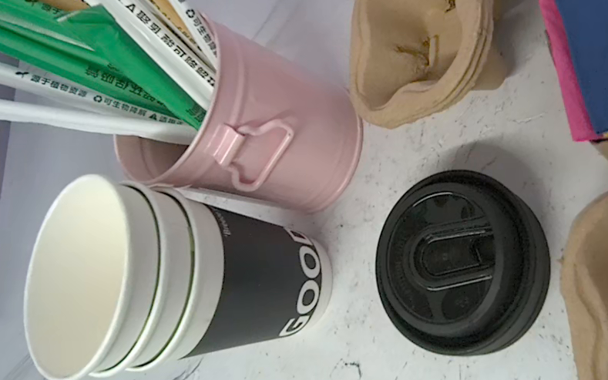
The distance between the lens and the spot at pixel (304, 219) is 0.387 m.
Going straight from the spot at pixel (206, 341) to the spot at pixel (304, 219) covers 0.118 m.
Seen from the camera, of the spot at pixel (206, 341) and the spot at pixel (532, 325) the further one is the spot at pixel (206, 341).
